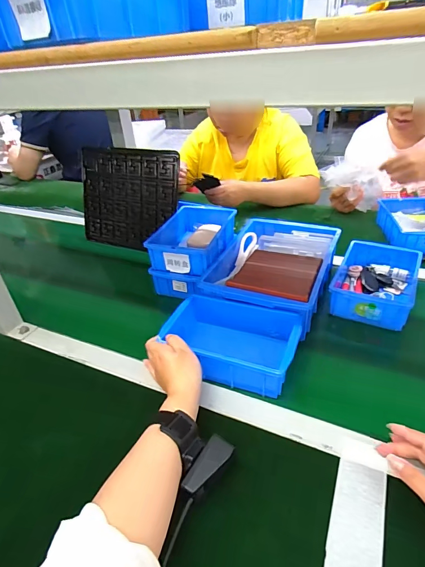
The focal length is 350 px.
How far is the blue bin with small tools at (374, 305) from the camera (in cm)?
66.9
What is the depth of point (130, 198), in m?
0.87
